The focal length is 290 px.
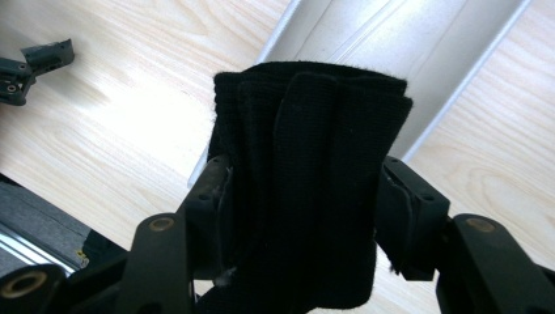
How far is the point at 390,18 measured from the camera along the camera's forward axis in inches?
9.47

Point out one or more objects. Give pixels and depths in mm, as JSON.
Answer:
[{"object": "folded black cloth", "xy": [308, 131], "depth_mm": 84}]

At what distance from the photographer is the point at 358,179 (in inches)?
3.50

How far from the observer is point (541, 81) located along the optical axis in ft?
0.802

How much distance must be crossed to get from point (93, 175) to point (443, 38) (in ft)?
1.174

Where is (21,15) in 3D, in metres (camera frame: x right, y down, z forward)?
(-0.251, -0.139, 0.279)

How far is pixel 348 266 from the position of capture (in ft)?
0.311

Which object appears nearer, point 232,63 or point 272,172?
point 272,172

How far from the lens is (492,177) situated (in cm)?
25.9

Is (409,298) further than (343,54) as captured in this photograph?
Yes

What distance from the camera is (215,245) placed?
0.073m

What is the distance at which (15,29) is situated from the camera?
28.1cm

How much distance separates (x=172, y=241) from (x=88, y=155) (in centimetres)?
28.8

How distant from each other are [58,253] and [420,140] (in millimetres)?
1336

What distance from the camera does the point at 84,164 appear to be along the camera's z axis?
29.4 cm

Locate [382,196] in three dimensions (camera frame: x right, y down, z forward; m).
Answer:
(0.033, 0.012, 0.088)
